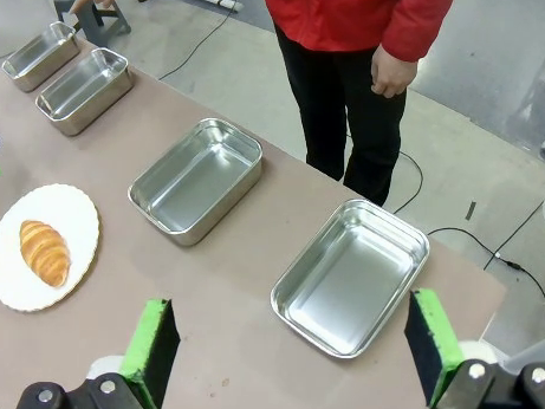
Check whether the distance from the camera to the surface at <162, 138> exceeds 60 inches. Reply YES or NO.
NO
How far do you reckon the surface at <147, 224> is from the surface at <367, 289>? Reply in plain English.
The direct distance between the surface at <147, 224> and the surface at <367, 289> works out to 13.0 inches.
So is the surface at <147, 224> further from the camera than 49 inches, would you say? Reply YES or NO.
NO
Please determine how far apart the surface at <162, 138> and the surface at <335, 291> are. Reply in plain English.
The distance separating the surface at <162, 138> and the surface at <335, 291> is roughly 15.3 inches.
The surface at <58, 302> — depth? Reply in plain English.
The surface at <58, 302> lies at roughly 22.2 inches from the camera.
